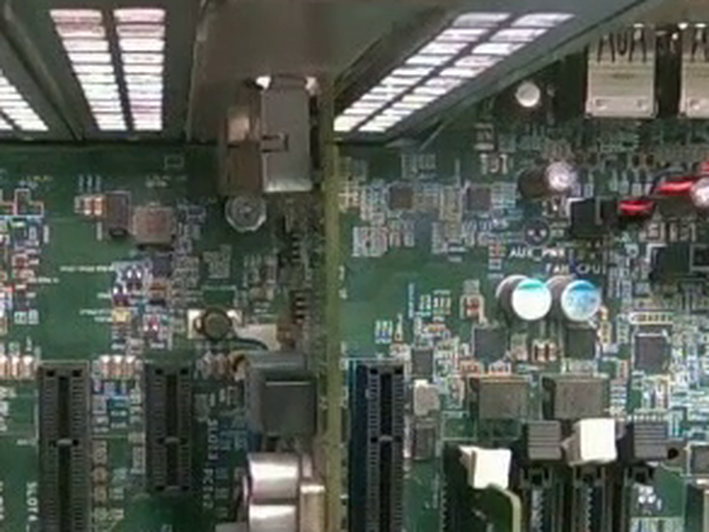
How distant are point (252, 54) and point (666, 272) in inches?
4.77

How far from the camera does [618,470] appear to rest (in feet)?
0.635

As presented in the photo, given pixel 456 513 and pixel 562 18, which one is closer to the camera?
pixel 562 18

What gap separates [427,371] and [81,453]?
2.78 inches

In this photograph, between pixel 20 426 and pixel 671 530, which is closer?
pixel 20 426

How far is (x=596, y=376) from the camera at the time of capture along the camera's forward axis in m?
0.201

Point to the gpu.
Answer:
(289, 455)

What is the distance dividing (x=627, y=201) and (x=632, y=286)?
0.083ft

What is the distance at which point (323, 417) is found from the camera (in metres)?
0.129

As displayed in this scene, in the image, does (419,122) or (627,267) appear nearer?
(419,122)

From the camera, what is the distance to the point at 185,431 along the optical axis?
0.181m

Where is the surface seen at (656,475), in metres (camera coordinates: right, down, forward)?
(0.061, 0.043, 0.205)

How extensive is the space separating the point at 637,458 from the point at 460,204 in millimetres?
59

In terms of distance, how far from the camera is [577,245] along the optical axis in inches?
7.92

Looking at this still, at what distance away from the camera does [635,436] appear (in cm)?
18.5

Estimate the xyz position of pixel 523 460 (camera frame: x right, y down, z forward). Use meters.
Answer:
(0.031, 0.037, 0.184)

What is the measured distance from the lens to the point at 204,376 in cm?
18.6

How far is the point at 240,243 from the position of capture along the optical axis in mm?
188
